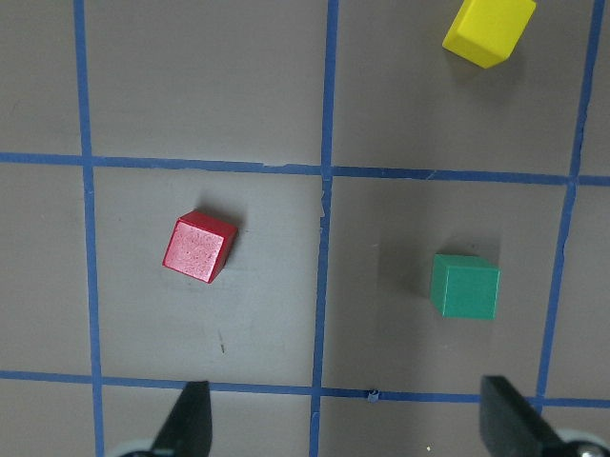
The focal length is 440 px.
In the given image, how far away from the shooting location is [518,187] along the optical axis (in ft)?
1.424

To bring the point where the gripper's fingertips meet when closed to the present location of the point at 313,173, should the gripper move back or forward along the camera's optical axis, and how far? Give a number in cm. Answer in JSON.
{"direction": "forward", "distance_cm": 27.6}

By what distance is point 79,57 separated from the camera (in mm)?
422

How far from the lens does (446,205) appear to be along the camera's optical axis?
1.440 feet

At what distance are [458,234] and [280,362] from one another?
0.229 metres

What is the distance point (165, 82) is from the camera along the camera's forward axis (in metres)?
0.424

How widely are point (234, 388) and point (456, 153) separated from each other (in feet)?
1.104

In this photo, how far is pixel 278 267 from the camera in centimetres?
45.5

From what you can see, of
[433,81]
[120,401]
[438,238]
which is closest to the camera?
[433,81]

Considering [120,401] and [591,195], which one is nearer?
[591,195]

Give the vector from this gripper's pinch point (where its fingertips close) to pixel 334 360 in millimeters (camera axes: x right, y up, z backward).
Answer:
(16, -81, -311)

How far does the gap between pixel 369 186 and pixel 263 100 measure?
132mm

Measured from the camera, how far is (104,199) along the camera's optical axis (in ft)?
1.463

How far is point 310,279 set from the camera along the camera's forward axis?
1.496ft

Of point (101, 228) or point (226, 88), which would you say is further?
point (101, 228)

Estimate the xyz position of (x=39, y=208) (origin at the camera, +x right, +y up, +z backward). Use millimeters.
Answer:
(-273, 23, -449)

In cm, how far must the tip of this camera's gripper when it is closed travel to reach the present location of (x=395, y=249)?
30.0

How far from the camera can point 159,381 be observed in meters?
0.480

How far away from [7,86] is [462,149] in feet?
1.467

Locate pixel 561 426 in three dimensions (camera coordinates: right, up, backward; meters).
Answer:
(0.276, -0.213, -0.478)

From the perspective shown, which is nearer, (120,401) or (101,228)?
(101,228)

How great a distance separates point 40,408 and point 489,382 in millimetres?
521

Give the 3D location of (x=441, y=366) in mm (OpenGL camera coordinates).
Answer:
(142, -144, -469)

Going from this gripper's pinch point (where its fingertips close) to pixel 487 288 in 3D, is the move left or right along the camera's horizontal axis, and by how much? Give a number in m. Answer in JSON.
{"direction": "right", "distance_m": 0.151}

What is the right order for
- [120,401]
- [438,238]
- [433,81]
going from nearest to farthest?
[433,81], [438,238], [120,401]

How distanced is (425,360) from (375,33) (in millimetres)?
332

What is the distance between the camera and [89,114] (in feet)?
1.415
